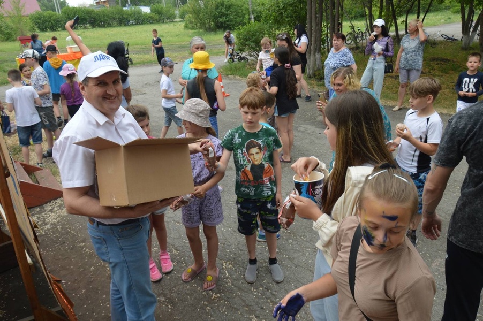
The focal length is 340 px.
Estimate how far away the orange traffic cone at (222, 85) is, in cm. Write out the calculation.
Opposite edges: (218, 73), (228, 96)
Real size ≈ 39.8 cm
Size in pixels = √((228 − 218)² + (96 − 73)²) = 25 px
Depth = focal length × real size / size in pixels = 340 × 39.8 / 25 = 541.3 cm
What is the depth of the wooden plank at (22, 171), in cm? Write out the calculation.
Opposite edges: (15, 161), (29, 182)
Real size ≈ 40.4 cm
Size in pixels = √((29 − 15)² + (182 − 161)²) = 25 px
Depth = focal length × real size / size in pixels = 340 × 40.4 / 25 = 549.4 cm
